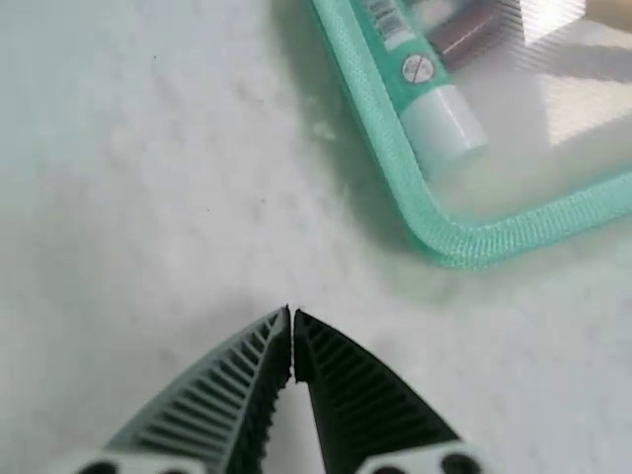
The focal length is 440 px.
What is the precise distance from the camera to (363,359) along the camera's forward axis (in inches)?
4.29

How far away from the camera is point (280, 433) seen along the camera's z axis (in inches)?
6.25

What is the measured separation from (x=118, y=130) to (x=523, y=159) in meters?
0.163

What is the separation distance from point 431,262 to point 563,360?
0.176 feet

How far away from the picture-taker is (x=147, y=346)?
172mm

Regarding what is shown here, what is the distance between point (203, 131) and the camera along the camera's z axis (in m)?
0.184

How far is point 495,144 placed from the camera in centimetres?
16.6

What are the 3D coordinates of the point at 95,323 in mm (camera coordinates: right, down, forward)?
(-88, 34, 178)

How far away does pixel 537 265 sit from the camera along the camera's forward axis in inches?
6.18

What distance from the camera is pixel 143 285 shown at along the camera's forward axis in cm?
17.7

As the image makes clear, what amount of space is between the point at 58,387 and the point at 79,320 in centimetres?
2.7

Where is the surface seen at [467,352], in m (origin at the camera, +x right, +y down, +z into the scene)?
(0.052, 0.040, 0.155)

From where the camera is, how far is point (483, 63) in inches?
6.82
